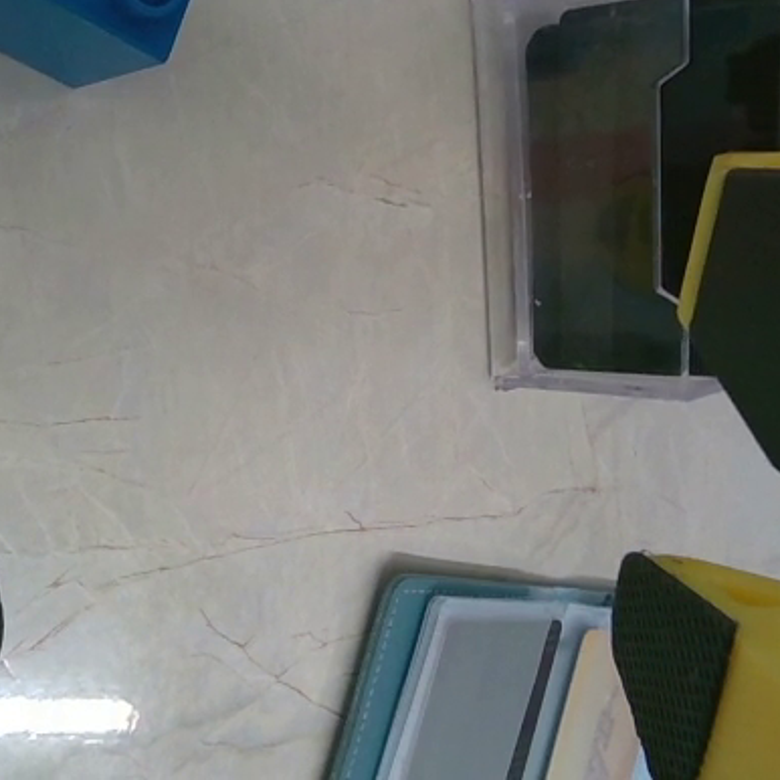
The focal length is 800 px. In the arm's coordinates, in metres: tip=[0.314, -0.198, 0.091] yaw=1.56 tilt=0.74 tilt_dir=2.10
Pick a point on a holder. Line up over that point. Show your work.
Holder: at (504, 174)
Spot straight below the gripper: (67, 455)
Offset right in the image ≈ 0.120 m
Offset up in the image ≈ 0.055 m
Image right, in the arm's axes = (cos(yaw), sin(yaw)) = (cos(1.56), sin(1.56)) = (0.011, 1.000)
Image up, in the arm's axes = (-sin(yaw), cos(yaw)) = (-1.000, 0.011)
Move = offset right × image right + offset up × image up = 0.120 × (0.011, 1.000) + 0.055 × (-1.000, 0.011) = (-0.054, 0.121) m
Target = tip + move = (0.314, -0.198) + (-0.054, 0.121) = (0.260, -0.077) m
Distance to move = √((-0.054)² + 0.121²) = 0.133 m
Lined up before the move (within 0.02 m)? 0.133 ≥ 0.02, so no
